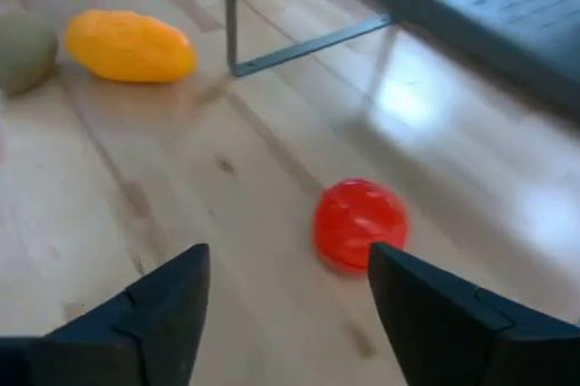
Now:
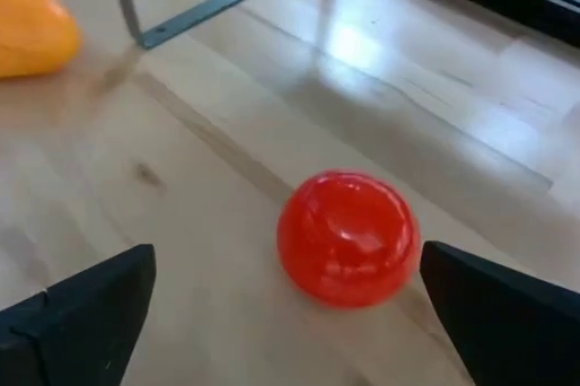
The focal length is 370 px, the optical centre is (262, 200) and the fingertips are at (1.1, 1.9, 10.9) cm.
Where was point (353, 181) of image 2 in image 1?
[370, 188]
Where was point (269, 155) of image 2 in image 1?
[314, 166]
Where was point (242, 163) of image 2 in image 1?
[293, 168]
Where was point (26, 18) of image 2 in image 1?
[164, 45]
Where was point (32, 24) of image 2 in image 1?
[166, 49]
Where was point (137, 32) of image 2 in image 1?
[233, 63]
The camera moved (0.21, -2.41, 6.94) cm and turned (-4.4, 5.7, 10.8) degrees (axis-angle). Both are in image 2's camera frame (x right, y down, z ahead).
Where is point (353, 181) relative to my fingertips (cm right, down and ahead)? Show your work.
Same point in image 1: (370, 188)
Lens distortion: small
Corrected for the turn = (370, 188) rotated by (4.4, -5.7, -10.8) degrees = (325, 144)
Shift in y = 144 - 181 = -37 px
Pixels from centre = 144 - 200 = -56 px
Depth = (focal length * move down - pixels from centre * move ahead) / shift = (370 * (-2.41) - (-56) * 6.94) / (-37) = (-891.7 - (-388.64)) / (-37) = -503.06 / (-37) = 13.6 cm
Right of the camera = (x - centre x) * depth / focal length = (353 - 262) * 13.6 / 370 = 3.3 cm
Down from the camera = (y - centre y) * depth / focal length = (181 - 200) * 13.6 / 370 = -0.7 cm
From the fingertips = (right, down, depth) - fingertips = (3.3, -0.7, 13.6) - (1.1, 1.9, 10.9) = (2.2, -2.6, 2.7) cm
Would the fingertips close on that exact spot? no
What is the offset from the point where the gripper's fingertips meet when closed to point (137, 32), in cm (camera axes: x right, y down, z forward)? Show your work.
Same point in image 1: (233, 63)
Lens distortion: small, but the parallax is too slight for a reliable depth
Depth: about 24.6 cm
Right of the camera: about -8.4 cm
Down from the camera: about -11.3 cm
From the fingertips = (right, down, depth) - fingertips = (-8.4, -11.3, 24.6) - (1.1, 1.9, 10.9) = (-9.5, -13.2, 13.7) cm
Would the fingertips close on that exact spot? no
